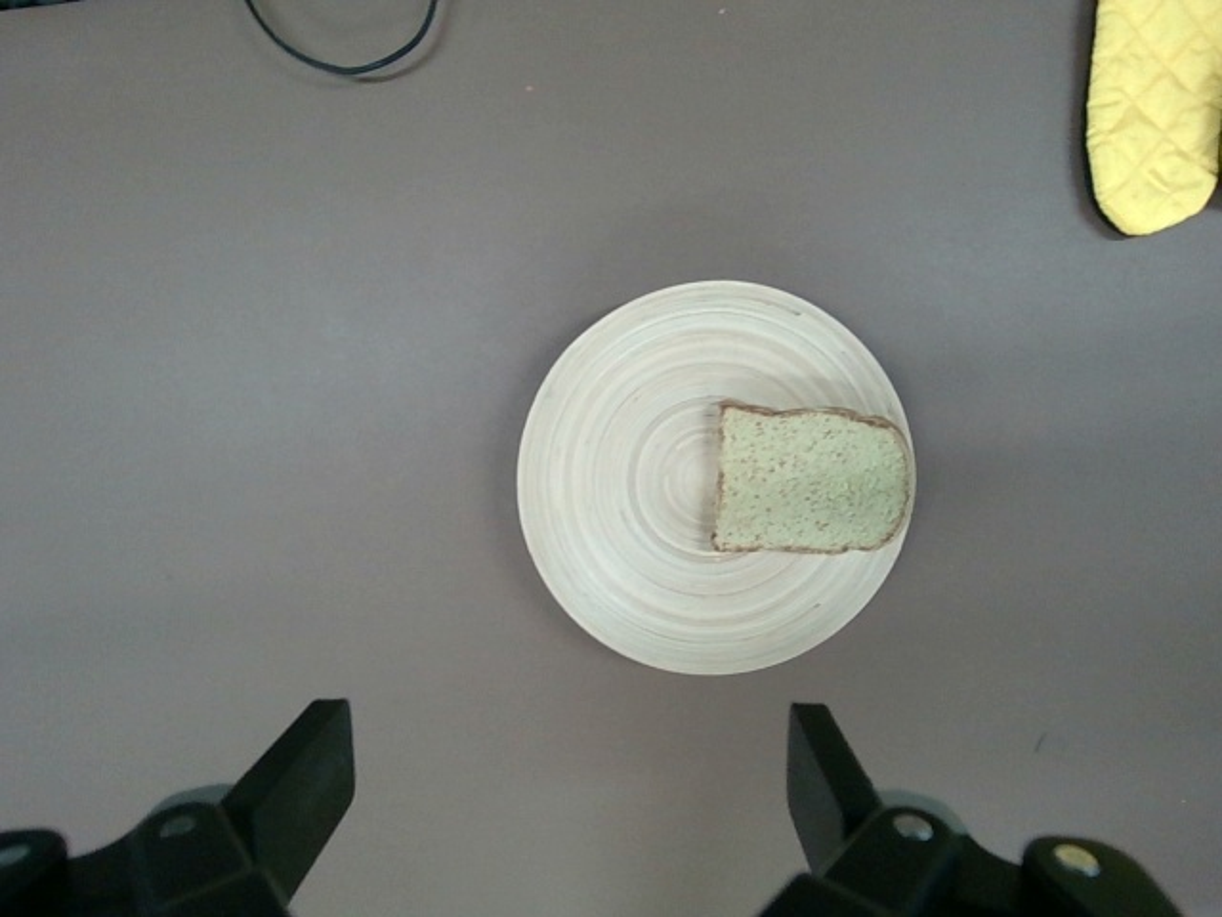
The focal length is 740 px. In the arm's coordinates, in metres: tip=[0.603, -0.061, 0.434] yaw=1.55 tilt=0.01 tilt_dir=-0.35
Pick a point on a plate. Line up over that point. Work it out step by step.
Plate: pixel (631, 480)
Spot straight below the gripper: (606, 493)
Offset right in the image ~ 0.020 m
Offset up in the image ~ 0.009 m
Image right, in the arm's axes = (cos(yaw), sin(yaw)) = (cos(1.55), sin(1.55)) = (0.021, 1.000)
Image up, in the arm's axes = (-sin(yaw), cos(yaw)) = (-1.000, 0.021)
Move = offset right * image right + offset up * image up = 0.020 * (0.021, 1.000) + 0.009 * (-1.000, 0.021) = (-0.009, 0.020) m
Goal = tip + move = (0.603, -0.061) + (-0.009, 0.020) = (0.594, -0.041) m
Distance to move = sqrt((-0.009)**2 + 0.020**2) = 0.022 m
Lined up to begin with (within 0.02 m)? 0.022 >= 0.02, so no
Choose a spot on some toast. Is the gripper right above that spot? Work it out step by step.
Toast: pixel (810, 480)
Spot straight below the gripper: (606, 493)
Offset right in the image ~ 0.155 m
Offset up in the image ~ 0.009 m
Image right, in the arm's axes = (cos(yaw), sin(yaw)) = (cos(1.55), sin(1.55)) = (0.021, 1.000)
Image up, in the arm's axes = (-sin(yaw), cos(yaw)) = (-1.000, 0.021)
Move = offset right * image right + offset up * image up = 0.155 * (0.021, 1.000) + 0.009 * (-1.000, 0.021) = (-0.006, 0.155) m
Goal = tip + move = (0.603, -0.061) + (-0.006, 0.155) = (0.597, 0.094) m
Distance to move = sqrt((-0.006)**2 + 0.155**2) = 0.155 m
Lined up (within 0.02 m)? 0.155 >= 0.02, so no
